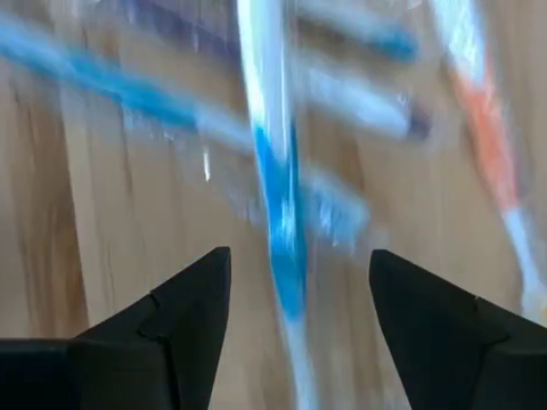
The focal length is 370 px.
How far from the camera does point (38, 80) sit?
0.108 metres

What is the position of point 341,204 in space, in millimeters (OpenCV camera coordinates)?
(24, 0, 130)

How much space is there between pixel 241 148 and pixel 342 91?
4.0 cm

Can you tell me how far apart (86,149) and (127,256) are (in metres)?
0.035

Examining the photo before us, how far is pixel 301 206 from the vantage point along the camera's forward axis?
0.407 feet

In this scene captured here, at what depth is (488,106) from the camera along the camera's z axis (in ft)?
0.489

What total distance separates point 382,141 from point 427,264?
0.051 meters

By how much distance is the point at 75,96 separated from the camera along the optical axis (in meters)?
0.111

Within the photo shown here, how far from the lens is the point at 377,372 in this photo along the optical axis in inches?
5.42

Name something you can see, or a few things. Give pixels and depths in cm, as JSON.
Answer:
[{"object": "blue-handled wrapped toothbrush", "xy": [275, 216], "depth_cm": 11.7}]

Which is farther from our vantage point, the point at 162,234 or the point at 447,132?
the point at 447,132

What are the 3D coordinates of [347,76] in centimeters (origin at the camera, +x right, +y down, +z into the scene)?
(2.6, -4.6, 13.2)

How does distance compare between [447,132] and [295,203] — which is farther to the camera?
[447,132]

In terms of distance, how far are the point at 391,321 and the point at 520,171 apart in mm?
105

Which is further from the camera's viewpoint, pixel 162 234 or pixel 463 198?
pixel 463 198

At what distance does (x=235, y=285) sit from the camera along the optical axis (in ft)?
0.406

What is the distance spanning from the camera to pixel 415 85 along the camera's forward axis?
14.1 cm

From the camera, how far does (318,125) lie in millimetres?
131
